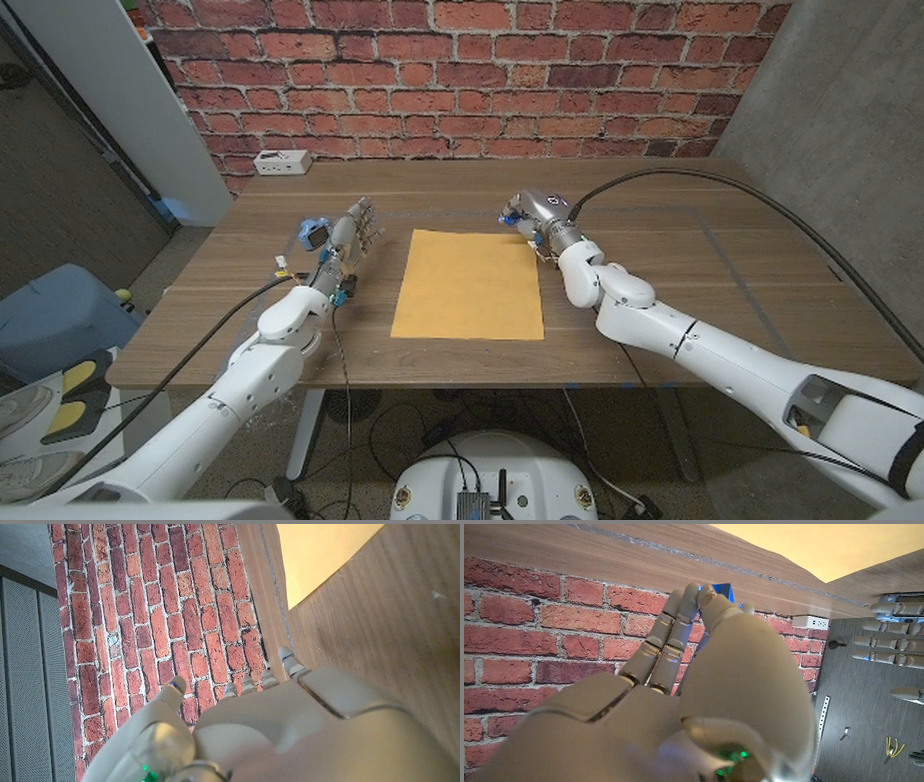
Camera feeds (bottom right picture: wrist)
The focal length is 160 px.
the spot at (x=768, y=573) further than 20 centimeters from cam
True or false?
true
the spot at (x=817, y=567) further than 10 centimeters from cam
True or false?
true
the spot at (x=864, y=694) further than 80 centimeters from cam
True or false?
true
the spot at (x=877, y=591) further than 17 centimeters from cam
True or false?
true
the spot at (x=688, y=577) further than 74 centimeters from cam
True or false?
false
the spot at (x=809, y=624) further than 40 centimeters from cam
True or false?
true
